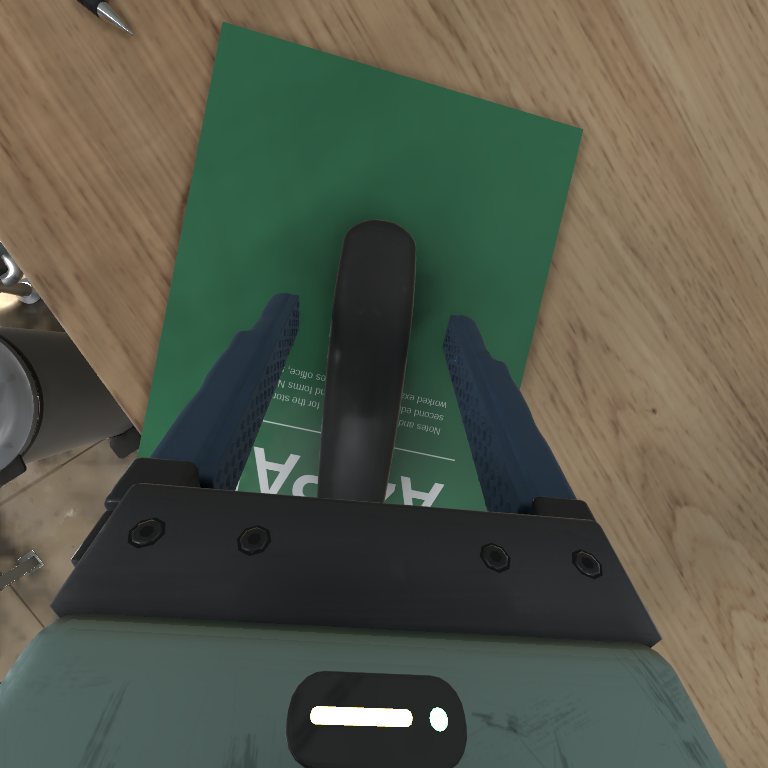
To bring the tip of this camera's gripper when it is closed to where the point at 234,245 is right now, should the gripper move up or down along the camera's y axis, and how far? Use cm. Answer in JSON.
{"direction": "up", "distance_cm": 5.0}

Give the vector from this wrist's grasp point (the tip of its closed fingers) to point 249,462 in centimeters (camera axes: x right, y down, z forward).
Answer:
(-7.4, 7.3, 5.2)

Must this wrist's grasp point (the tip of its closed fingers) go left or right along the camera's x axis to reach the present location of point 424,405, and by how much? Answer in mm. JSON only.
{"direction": "right", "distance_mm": 29}

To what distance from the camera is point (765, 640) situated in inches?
10.30

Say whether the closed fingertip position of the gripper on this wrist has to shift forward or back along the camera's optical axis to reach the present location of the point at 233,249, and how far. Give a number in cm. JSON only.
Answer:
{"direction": "forward", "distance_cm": 4.4}

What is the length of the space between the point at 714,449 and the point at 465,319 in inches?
8.57

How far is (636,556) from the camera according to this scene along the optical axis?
0.250 m

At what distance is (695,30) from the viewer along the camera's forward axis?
0.753ft

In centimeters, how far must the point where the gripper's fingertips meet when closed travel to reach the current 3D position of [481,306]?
8.6

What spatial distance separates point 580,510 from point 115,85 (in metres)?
0.299

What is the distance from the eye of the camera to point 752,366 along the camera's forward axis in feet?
0.811

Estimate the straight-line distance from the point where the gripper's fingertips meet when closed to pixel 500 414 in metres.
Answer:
0.079

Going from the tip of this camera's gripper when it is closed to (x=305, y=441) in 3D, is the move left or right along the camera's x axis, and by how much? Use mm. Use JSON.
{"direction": "left", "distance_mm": 42}

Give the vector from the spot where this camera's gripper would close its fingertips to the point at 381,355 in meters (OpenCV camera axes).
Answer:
(0.003, 0.015, -0.004)

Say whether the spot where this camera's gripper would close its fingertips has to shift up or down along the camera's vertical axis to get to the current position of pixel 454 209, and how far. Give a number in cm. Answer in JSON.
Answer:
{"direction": "up", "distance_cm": 7.4}

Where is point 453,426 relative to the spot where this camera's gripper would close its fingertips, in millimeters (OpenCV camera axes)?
(46, 53, 60)

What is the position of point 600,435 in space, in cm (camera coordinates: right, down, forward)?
(14.0, 3.3, 24.2)

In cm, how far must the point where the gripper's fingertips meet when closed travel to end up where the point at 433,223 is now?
9.0

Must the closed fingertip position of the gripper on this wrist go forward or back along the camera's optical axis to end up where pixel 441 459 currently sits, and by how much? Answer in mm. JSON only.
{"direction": "forward", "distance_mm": 61}
